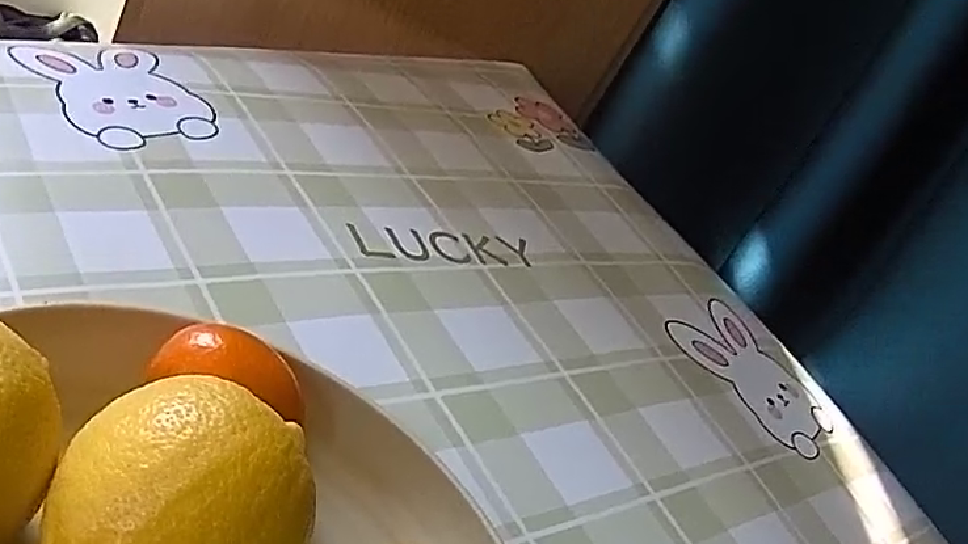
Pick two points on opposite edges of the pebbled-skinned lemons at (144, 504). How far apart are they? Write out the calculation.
True size ≈ 5.8 cm
Opposite edges: (45, 504), (314, 504)
Size in pixels = 314 - 45 = 269 px
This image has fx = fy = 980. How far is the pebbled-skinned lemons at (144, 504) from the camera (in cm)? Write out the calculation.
Distance = focal length * true size / size in pixels = 980 * 5.8 / 269 = 21.1 cm
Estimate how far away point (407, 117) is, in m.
0.480
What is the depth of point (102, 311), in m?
0.260
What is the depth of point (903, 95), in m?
0.485
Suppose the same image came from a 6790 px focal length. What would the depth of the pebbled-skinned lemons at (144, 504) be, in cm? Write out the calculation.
Distance = focal length * true size / size in pixels = 6790 * 5.8 / 269 = 146.4 cm
